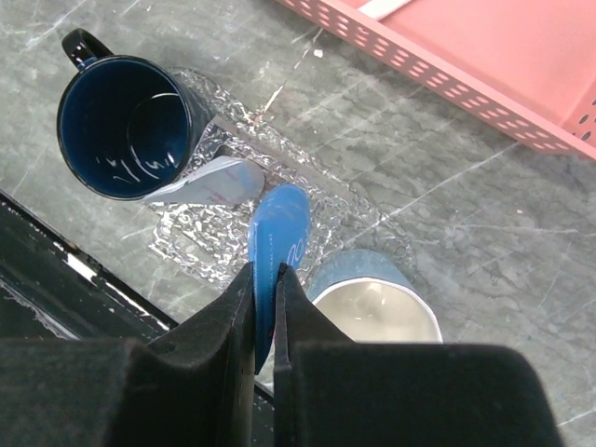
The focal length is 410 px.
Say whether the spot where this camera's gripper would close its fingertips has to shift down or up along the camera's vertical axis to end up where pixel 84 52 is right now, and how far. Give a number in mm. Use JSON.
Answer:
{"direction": "up", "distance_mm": 126}

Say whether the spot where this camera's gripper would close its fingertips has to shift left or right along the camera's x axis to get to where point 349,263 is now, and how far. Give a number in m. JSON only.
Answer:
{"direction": "right", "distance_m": 0.044}

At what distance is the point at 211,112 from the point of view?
0.330 metres

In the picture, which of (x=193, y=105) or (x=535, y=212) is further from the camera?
(x=535, y=212)

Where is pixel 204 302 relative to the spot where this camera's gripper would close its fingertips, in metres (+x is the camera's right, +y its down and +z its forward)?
(-0.072, 0.051, 0.205)

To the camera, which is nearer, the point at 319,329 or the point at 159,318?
the point at 319,329

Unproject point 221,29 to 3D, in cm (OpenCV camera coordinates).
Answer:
(-6.2, -15.5, 31.9)

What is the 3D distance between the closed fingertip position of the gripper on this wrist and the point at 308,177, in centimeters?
18.6

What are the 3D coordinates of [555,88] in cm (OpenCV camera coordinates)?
(19.3, -10.2, 30.7)

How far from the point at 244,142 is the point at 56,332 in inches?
10.16

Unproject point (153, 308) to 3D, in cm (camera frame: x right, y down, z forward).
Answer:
(-13.1, 7.7, 35.9)

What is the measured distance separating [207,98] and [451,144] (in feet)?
0.653

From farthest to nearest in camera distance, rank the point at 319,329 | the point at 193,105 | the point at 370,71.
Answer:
the point at 370,71 → the point at 193,105 → the point at 319,329

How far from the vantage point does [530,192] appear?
0.322 meters

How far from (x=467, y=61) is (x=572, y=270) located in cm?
18.5

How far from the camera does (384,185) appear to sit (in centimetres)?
32.9

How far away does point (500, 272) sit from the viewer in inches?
13.09

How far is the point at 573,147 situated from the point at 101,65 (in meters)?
0.288

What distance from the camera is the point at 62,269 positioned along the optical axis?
1.171 feet

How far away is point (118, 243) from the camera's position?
1.152ft

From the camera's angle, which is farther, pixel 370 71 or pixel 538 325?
pixel 538 325

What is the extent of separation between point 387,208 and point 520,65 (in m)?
0.144

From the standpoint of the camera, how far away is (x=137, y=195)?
24.7cm

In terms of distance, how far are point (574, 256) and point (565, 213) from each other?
36 millimetres

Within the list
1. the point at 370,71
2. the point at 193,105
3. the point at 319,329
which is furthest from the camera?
the point at 370,71

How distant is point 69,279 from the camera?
35.8 cm

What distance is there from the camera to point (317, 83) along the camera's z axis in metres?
0.320
